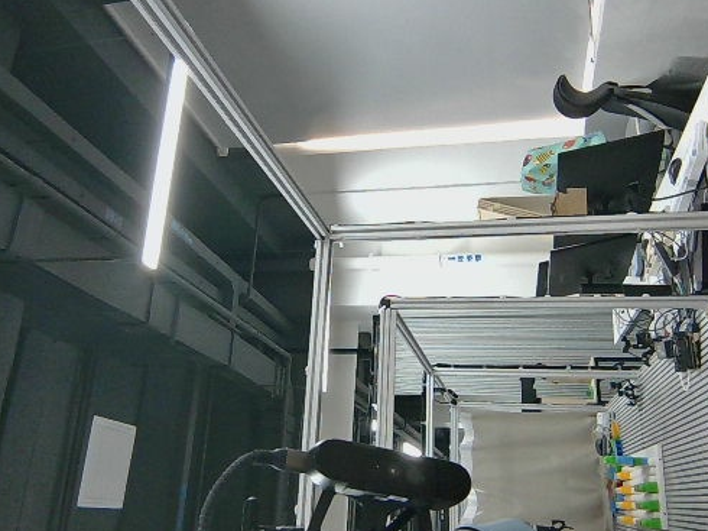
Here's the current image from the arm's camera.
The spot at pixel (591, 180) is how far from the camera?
214.0 cm

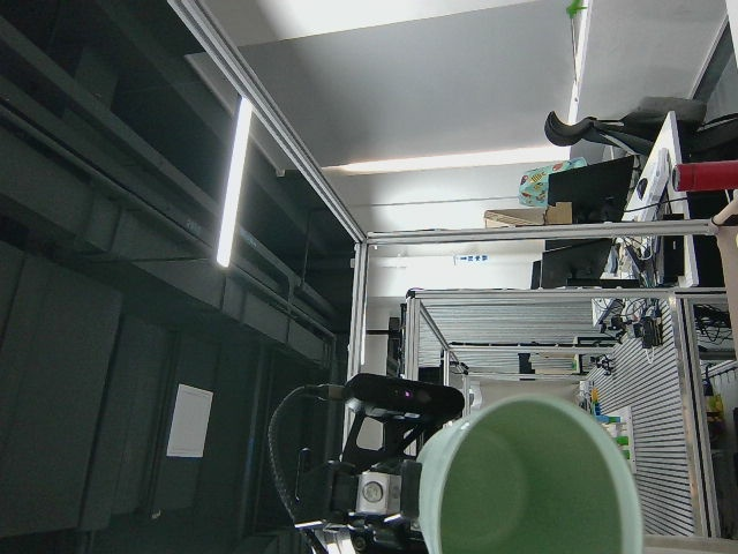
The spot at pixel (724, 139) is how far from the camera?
215.4 cm

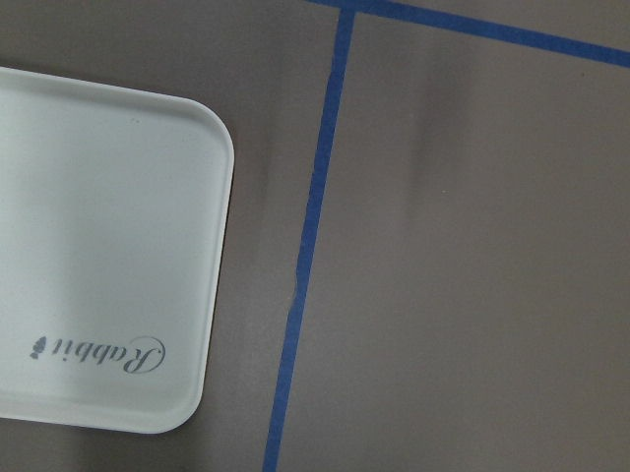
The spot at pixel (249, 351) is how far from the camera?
31.8 cm

